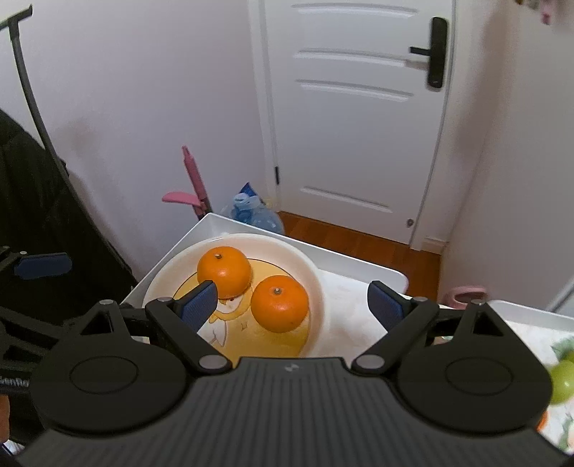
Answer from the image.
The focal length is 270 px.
How far back from the lens is the white tray at <359, 268>?
(A) 17.1 in (B) 11.2 in
(B) 11.2 in
checking depth order, the surface at <513, 283> or the duck-print plate at <316, 284> nearer the camera?
(A) the duck-print plate at <316, 284> (B) the surface at <513, 283>
(A) the duck-print plate at <316, 284>
The duck-print plate at <316, 284> to the white tray at <359, 268>, how far?
(A) 1.0 in (B) 2.1 in
(B) 2.1 in
